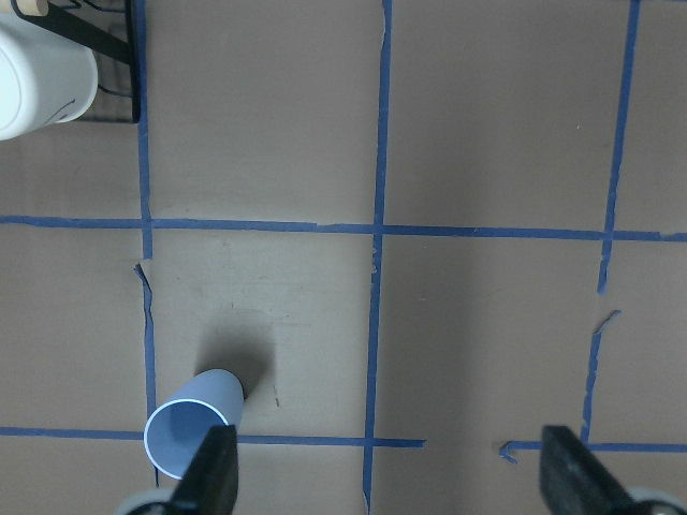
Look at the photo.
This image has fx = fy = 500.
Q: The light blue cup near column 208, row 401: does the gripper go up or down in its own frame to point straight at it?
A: down
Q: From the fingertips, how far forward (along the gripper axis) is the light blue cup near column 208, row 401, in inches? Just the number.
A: 11.1
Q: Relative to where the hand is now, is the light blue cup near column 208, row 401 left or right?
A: left
